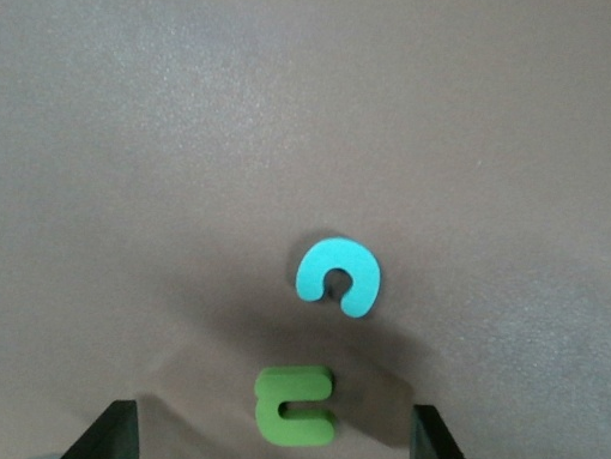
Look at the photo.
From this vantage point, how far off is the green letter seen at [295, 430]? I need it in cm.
~14.2 centimeters
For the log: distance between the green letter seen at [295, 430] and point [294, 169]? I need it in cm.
~8.2 centimeters
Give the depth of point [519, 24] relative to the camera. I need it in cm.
~14.0 centimeters
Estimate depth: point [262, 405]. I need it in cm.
~14.3 centimeters
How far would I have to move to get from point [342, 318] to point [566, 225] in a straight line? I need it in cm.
~7.5 centimeters
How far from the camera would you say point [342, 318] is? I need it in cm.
~14.7 centimeters
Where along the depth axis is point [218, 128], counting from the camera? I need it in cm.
~14.5 centimeters
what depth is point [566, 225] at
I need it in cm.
~14.3 centimeters
